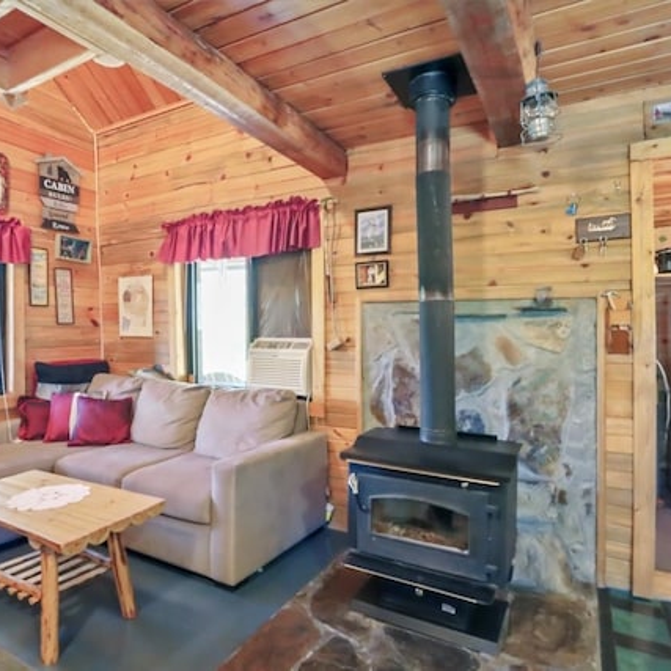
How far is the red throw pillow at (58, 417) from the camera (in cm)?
333.2
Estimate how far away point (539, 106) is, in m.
1.758
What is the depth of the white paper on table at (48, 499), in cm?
219.9
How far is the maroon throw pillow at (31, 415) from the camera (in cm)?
338.3
